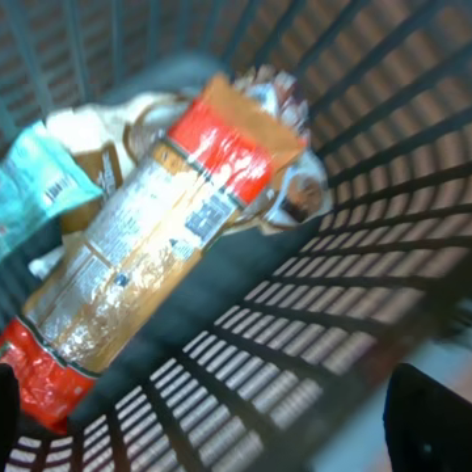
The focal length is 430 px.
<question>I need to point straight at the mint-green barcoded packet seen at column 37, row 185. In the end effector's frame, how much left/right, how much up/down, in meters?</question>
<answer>left 0.130 m, then down 0.044 m</answer>
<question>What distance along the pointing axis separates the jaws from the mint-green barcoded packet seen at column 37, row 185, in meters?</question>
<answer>0.264 m</answer>
